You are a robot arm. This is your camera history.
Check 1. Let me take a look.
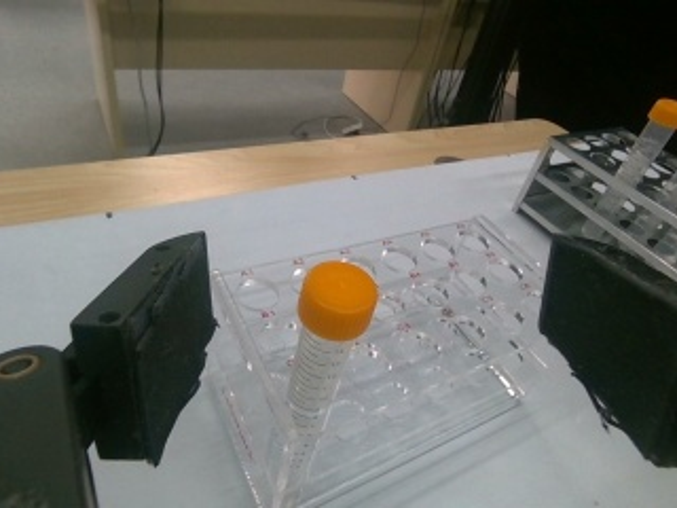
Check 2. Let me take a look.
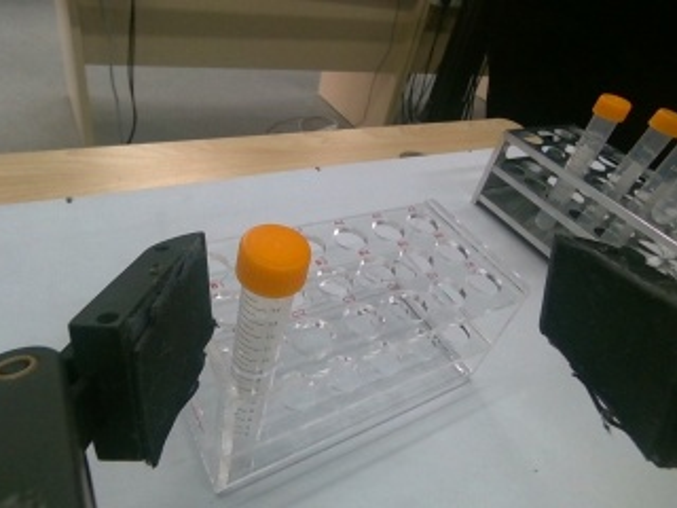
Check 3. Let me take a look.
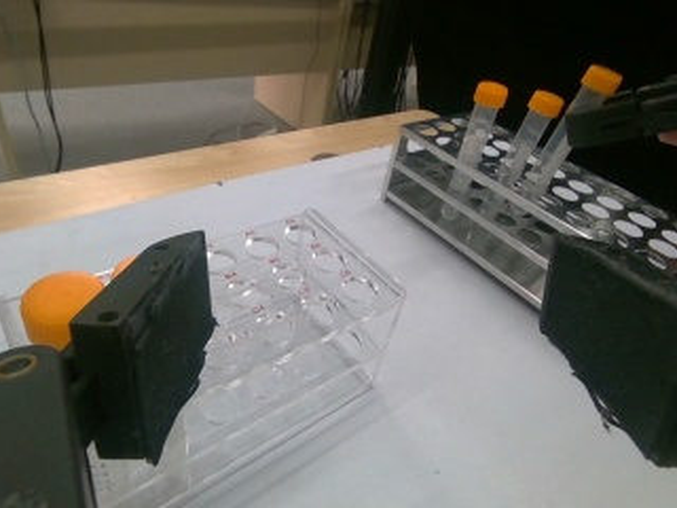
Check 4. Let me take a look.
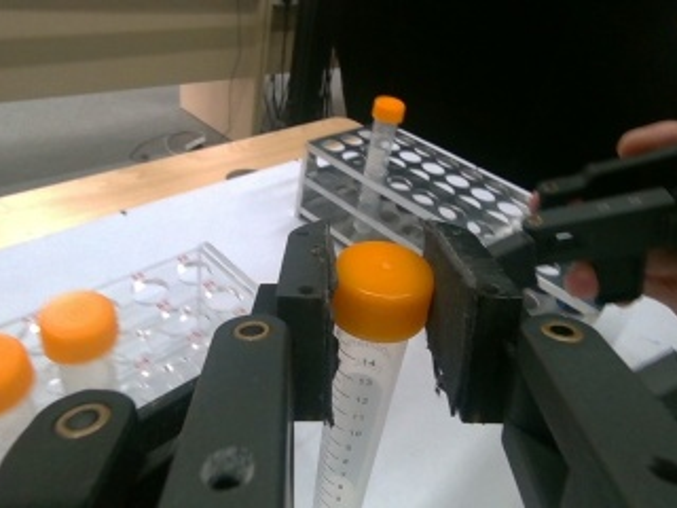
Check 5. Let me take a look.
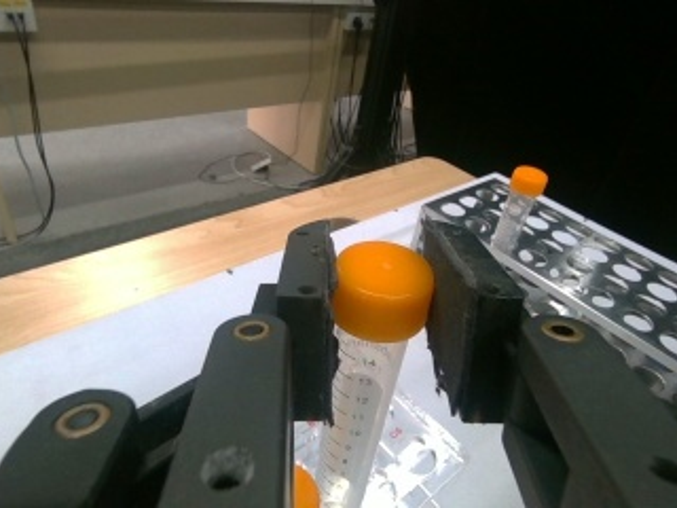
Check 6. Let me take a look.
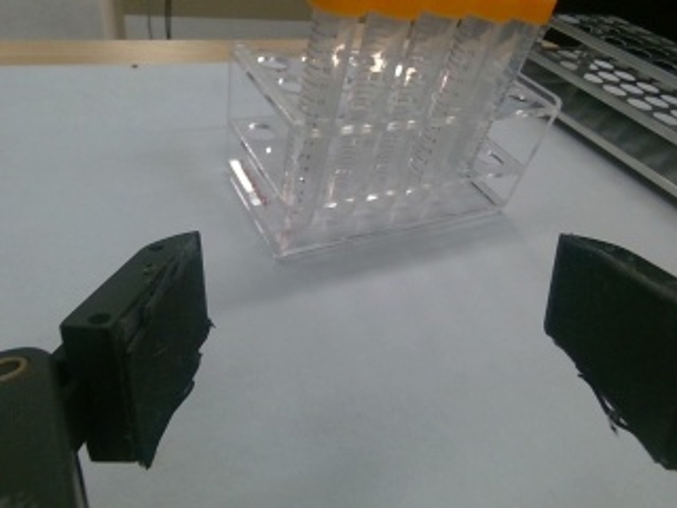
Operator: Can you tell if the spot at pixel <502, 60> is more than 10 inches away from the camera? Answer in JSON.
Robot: {"value": false}
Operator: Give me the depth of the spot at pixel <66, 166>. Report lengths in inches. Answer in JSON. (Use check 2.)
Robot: {"value_in": 14.6}
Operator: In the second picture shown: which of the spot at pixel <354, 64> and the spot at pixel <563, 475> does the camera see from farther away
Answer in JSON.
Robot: {"value": "spot at pixel <354, 64>"}
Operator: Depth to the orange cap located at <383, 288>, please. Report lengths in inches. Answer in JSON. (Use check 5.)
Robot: {"value_in": 3.7}
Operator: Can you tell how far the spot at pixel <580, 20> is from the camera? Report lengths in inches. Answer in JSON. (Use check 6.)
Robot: {"value_in": 15.7}
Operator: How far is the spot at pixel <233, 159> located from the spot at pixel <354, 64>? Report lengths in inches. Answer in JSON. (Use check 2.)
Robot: {"value_in": 56.2}
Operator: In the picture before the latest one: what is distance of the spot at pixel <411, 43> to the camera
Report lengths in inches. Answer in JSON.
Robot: {"value_in": 56.2}
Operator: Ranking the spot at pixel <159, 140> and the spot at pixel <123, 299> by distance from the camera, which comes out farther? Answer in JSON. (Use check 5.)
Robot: {"value": "spot at pixel <159, 140>"}
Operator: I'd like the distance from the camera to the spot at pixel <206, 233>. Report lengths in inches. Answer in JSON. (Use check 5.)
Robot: {"value_in": 17.4}
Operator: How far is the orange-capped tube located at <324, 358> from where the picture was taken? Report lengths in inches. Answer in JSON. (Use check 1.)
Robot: {"value_in": 5.1}
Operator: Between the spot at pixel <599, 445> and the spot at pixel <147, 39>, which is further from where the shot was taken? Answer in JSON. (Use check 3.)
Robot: {"value": "spot at pixel <147, 39>"}
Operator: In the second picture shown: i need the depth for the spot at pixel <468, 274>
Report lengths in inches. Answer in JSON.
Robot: {"value_in": 8.9}
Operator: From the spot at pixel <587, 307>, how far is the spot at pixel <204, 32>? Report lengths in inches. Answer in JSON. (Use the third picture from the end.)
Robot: {"value_in": 63.8}
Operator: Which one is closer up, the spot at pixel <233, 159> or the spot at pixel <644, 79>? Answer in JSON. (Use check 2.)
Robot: {"value": "spot at pixel <233, 159>"}
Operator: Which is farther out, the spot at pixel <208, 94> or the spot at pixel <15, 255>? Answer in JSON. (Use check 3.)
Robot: {"value": "spot at pixel <208, 94>"}
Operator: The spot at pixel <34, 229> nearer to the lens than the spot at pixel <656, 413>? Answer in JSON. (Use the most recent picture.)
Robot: {"value": false}
